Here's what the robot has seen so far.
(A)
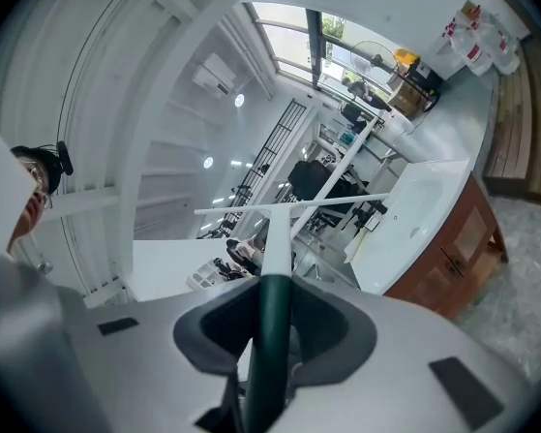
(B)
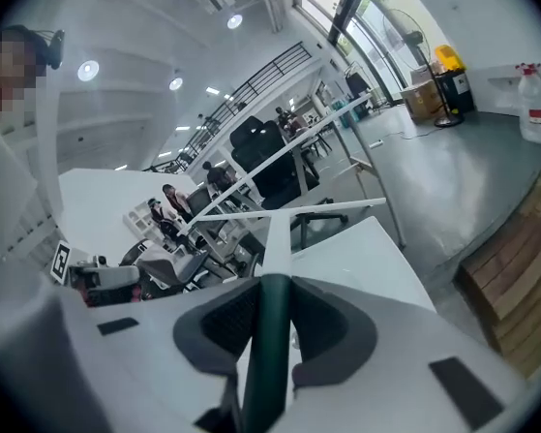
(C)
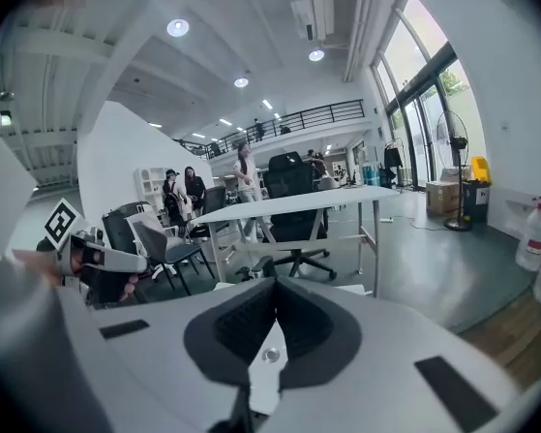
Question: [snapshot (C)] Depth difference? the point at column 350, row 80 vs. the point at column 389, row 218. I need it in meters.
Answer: Close to 1.9 metres.

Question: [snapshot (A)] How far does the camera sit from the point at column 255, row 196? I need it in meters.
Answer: 6.5 metres or so.

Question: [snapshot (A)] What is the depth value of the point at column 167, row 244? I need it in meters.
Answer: The depth is 3.6 metres.

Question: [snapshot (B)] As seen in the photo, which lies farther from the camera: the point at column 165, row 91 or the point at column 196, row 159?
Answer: It would be the point at column 196, row 159.

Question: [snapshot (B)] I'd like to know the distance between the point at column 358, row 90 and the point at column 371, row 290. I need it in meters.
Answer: Around 4.9 metres, point to point.

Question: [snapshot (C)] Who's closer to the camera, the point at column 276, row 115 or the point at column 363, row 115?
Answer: Should be the point at column 363, row 115.

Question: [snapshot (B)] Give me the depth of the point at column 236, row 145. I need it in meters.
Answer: I'd estimate 1.2 metres.

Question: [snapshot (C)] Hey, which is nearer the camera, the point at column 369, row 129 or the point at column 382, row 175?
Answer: I'd say the point at column 382, row 175.

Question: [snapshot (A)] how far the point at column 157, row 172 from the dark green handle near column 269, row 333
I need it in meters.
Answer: Close to 6.1 metres.

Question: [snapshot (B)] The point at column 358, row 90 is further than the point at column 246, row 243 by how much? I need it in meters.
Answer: About 2.4 metres.

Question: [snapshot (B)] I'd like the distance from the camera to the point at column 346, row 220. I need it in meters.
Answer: I'd say 1.1 metres.

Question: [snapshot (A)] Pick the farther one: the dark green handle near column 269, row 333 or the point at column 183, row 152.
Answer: I'd go with the point at column 183, row 152.

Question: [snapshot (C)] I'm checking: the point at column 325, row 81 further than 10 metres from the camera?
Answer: No

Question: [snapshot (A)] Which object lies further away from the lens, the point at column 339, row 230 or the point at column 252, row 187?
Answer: The point at column 252, row 187.

